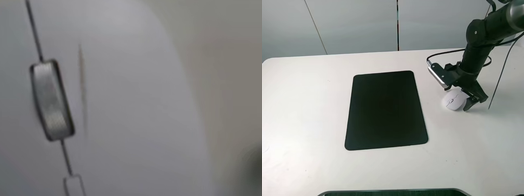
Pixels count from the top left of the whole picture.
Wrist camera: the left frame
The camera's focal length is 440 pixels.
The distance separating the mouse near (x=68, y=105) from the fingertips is 1.2 inches.
